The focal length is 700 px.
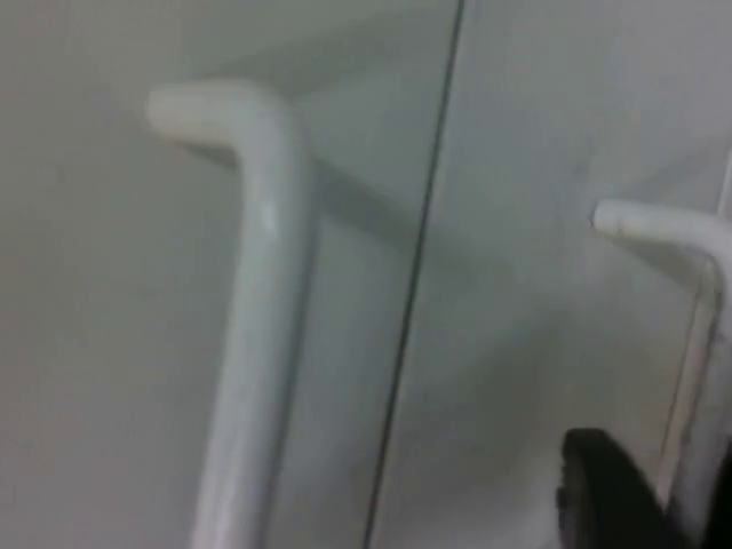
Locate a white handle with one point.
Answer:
(717, 355)

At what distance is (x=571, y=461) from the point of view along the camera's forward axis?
11.0 cm

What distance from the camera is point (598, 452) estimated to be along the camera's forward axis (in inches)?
4.23

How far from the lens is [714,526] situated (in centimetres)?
11.1

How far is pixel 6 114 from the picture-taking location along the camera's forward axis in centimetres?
7.5

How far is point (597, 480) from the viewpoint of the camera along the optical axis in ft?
0.320

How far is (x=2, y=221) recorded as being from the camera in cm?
7.7
